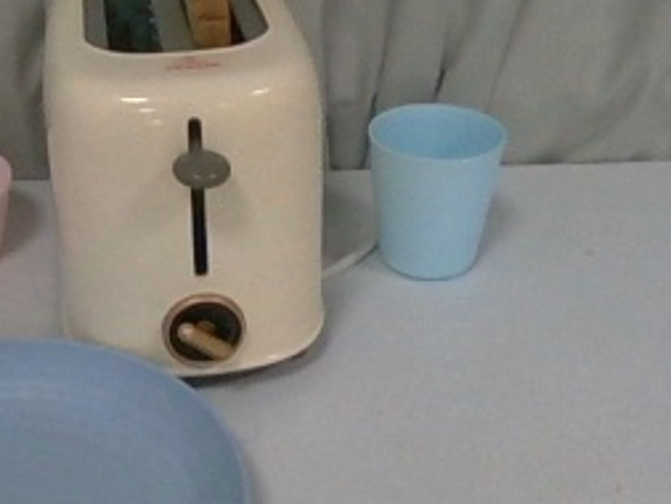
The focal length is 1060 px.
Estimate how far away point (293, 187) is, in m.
0.488
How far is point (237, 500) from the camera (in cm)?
42.7
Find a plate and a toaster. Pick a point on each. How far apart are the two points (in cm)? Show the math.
Plate: at (75, 486), depth ≈ 47.0 cm
Toaster: at (186, 149), depth ≈ 46.3 cm
Difference across the image ≈ 15.7 cm
Depth difference = 47.0 - 46.3 = 0.7 cm
Distance = sqrt(difference across the image^2 + depth difference^2) = sqrt(15.7^2 + 0.7^2) = 15.7 cm
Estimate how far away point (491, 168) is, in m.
0.579
